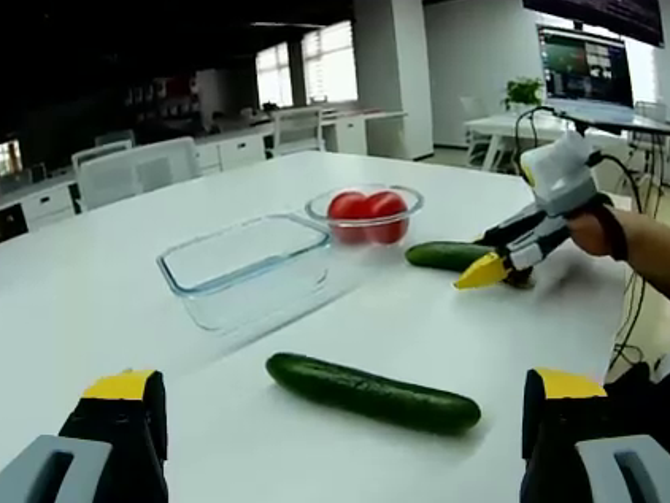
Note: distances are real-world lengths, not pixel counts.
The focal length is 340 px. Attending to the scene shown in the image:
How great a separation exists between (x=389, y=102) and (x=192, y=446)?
4237 millimetres

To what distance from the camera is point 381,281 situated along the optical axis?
397 millimetres

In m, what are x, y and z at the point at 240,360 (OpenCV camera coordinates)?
(-0.088, 0.104, 0.294)

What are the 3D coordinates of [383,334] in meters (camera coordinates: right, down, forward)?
(0.046, 0.080, 0.313)

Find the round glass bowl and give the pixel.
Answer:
(364, 213)

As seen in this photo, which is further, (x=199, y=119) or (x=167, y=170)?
(x=199, y=119)

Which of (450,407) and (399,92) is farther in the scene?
(399,92)

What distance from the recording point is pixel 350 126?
3.08 metres

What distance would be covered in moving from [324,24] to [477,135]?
3791mm

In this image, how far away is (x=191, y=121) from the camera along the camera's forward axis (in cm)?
382.7

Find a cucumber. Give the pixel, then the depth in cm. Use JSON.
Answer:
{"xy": [372, 392], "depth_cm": 21.5}

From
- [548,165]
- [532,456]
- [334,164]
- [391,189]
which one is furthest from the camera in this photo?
[334,164]

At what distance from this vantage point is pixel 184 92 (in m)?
3.67

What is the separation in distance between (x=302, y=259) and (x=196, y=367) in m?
0.16

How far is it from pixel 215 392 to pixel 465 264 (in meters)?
0.30

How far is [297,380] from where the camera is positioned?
23.8 cm

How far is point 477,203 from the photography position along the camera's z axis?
59.7cm

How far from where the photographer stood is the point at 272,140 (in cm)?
282.0

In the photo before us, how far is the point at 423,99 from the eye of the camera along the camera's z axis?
3937 millimetres

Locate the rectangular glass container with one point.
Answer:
[245,265]
